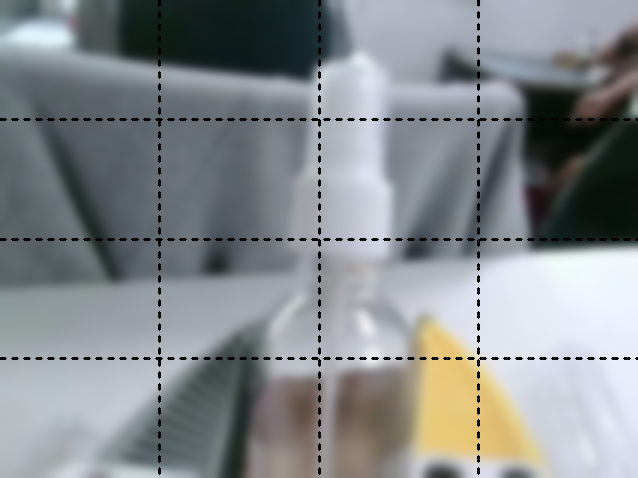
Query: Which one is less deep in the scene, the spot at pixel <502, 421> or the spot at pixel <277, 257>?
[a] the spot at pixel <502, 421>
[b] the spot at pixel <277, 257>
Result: [a]
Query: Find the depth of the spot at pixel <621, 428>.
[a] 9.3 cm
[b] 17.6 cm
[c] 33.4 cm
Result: [c]
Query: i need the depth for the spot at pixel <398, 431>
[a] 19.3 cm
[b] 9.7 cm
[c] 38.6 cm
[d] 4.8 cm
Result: [b]
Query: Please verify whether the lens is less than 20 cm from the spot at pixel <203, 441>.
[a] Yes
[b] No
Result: [a]
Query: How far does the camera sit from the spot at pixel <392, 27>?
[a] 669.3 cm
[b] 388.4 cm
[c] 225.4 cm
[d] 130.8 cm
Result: [c]
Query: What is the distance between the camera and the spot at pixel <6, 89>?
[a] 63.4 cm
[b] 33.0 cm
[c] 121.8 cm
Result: [b]
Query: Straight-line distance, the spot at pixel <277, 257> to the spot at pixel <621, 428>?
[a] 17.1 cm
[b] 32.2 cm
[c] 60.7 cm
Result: [b]
